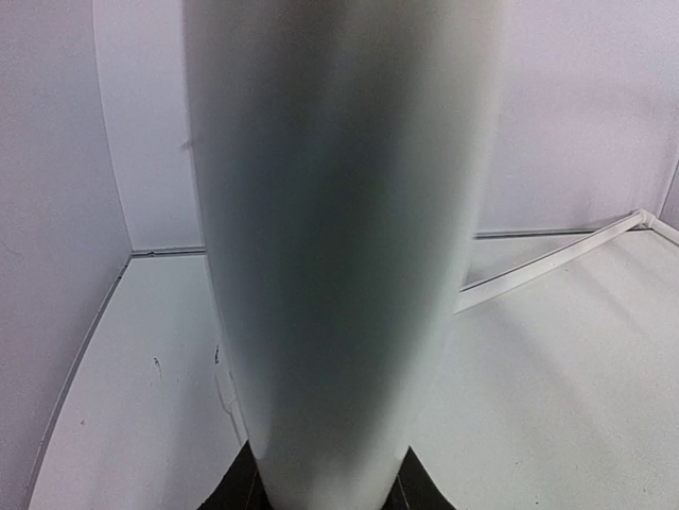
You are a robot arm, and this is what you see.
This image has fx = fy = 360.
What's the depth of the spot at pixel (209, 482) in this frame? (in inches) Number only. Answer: 8.7
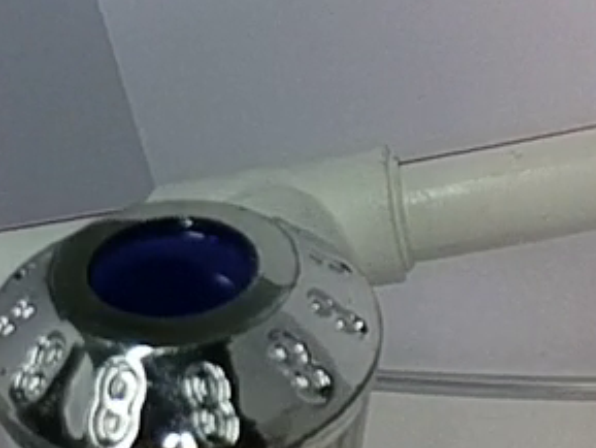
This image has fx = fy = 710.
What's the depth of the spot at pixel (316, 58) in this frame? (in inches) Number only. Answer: 23.8
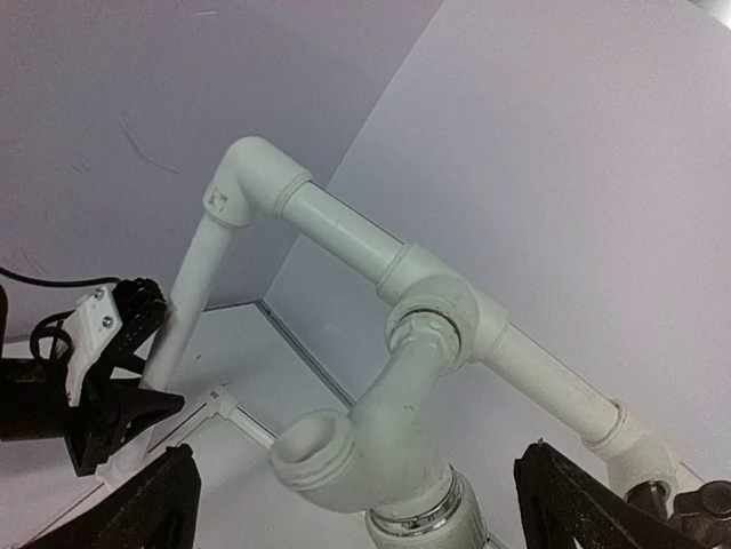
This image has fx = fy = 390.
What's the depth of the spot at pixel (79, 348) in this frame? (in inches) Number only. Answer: 7.8
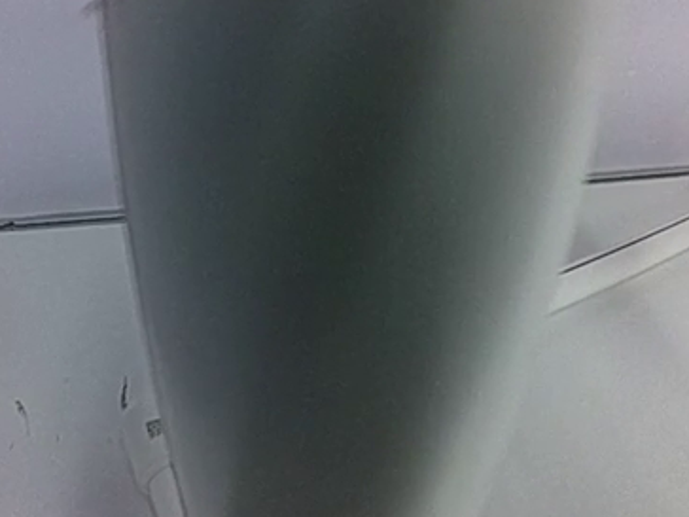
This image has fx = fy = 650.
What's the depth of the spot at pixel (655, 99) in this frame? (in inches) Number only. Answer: 22.2
